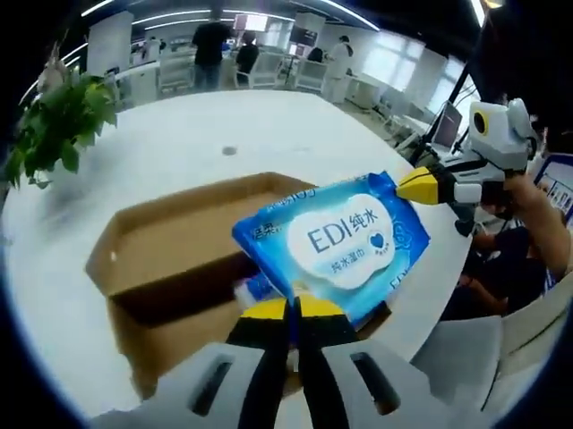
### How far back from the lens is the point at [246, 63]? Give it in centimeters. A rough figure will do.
189 centimeters

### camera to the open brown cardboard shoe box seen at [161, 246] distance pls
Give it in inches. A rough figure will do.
8 inches

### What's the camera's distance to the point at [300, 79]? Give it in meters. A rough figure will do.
2.66 meters

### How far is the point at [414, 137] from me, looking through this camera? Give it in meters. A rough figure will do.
1.75 meters

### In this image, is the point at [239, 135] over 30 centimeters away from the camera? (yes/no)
Yes

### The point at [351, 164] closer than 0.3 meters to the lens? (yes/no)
No

